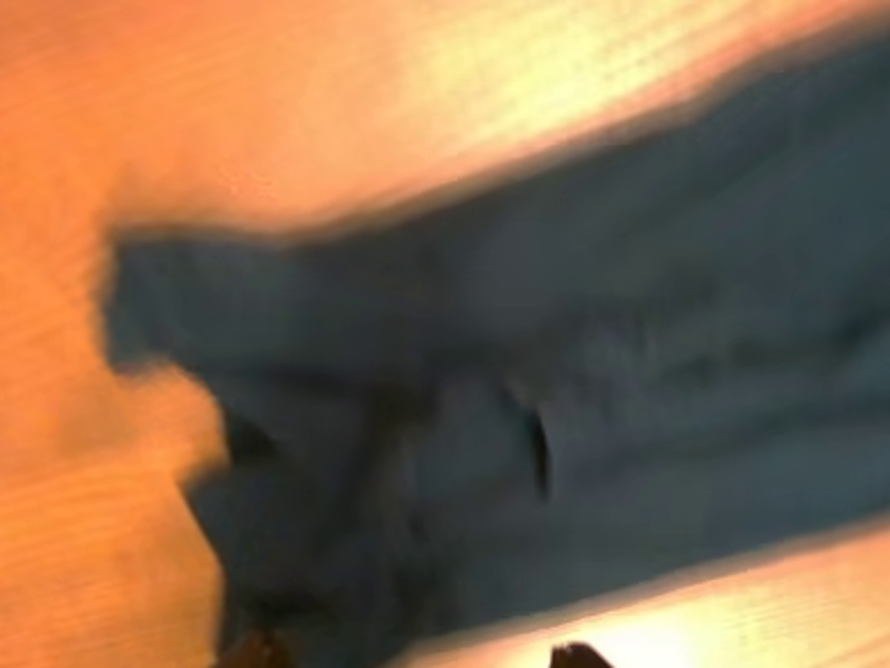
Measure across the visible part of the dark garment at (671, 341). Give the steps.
Physical span ≈ 17.7 cm
Opposite edges: (618, 145), (729, 554)
Apparent span = √((729 - 618)² + (554 - 145)²) = 424 px
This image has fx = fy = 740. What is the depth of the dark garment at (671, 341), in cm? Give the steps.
Depth = focal length × physical span / apparent span = 740 × 17.7 / 424 = 30.9 cm
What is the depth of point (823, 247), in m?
0.295
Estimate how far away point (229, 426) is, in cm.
31.7
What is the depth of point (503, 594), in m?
0.321
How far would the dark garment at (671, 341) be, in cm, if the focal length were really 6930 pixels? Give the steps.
Depth = focal length × physical span / apparent span = 6930 × 17.7 / 424 = 289.3 cm
